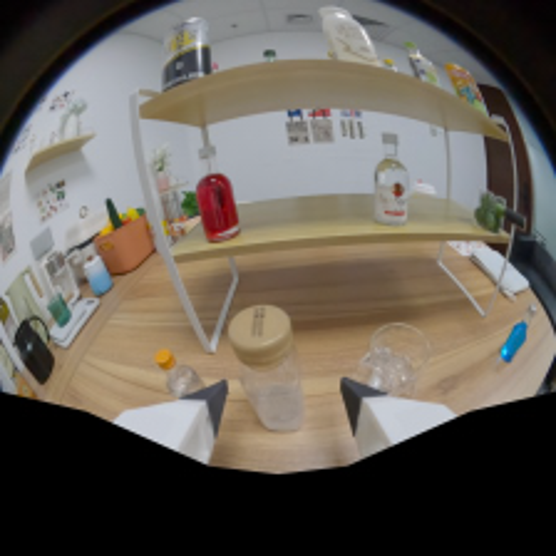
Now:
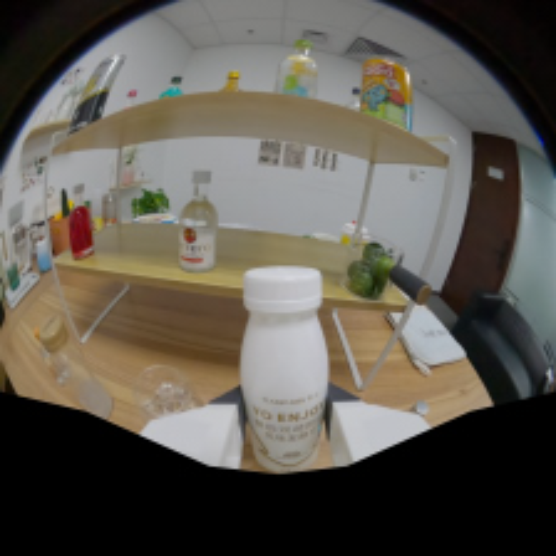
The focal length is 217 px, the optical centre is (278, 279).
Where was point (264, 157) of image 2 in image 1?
[293, 137]
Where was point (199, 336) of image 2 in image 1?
[351, 303]
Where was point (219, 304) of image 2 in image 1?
[346, 271]
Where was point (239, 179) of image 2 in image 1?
[275, 164]
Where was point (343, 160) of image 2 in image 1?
[369, 126]
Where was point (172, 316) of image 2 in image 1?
[310, 292]
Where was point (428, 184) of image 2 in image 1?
[448, 138]
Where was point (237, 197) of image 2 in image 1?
[276, 181]
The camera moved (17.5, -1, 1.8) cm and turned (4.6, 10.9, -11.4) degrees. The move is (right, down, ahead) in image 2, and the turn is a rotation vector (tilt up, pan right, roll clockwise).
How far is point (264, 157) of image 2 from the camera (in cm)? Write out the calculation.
Same point in image 1: (293, 137)
Lens distortion: too large to triangulate
Depth ≈ 171.0 cm
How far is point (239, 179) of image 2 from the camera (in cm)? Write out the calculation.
Same point in image 1: (275, 164)
Lens distortion: too large to triangulate
Depth ≈ 179.9 cm
